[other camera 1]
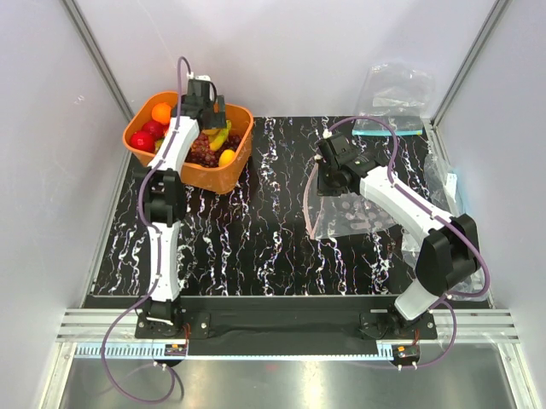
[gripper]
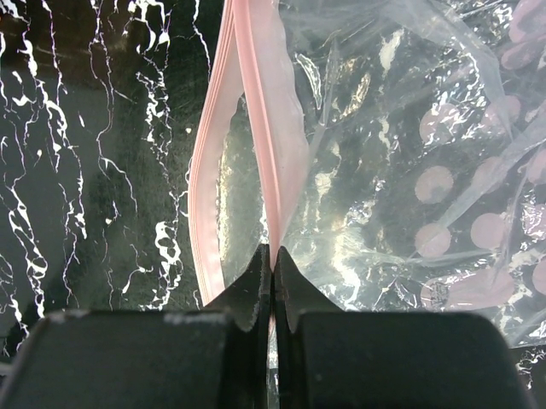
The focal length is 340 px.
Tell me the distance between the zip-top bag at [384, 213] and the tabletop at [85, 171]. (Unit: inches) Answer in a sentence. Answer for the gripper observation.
A string stretched from the zip-top bag at [384, 213] to the tabletop at [85, 171] would measure 10.8in.
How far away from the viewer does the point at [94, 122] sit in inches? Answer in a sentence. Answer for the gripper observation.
The camera is separated from the point at [94, 122] by 11.7in.
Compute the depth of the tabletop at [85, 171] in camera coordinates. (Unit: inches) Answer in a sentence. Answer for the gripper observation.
Relative to the camera, the tabletop at [85, 171] sits at a depth of 12.3in.
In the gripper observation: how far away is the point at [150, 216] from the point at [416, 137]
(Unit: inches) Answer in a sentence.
A straight line from the point at [416, 137] to the point at [150, 216] would be 9.5in long.
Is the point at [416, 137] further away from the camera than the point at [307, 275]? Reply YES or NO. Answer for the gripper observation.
NO
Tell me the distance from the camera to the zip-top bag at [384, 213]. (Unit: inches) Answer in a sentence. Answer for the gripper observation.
By my estimate, the zip-top bag at [384, 213] is 11.0in from the camera.
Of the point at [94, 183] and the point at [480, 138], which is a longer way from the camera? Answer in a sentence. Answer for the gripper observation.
Of the point at [94, 183] and the point at [480, 138], the camera is farther from the point at [94, 183].
